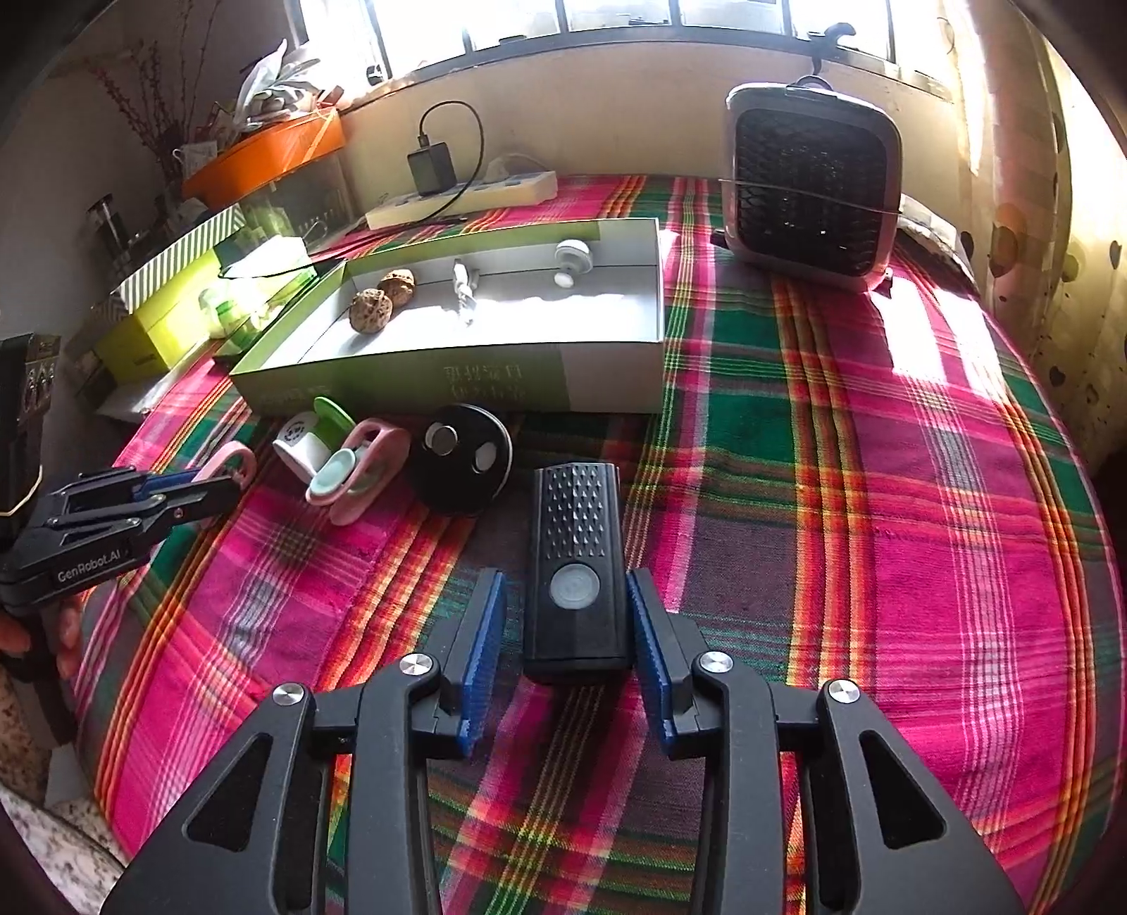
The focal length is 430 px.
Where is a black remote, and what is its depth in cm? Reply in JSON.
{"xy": [578, 571], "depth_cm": 11.2}
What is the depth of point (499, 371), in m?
0.170
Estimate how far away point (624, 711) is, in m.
0.107
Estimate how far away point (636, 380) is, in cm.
16.3
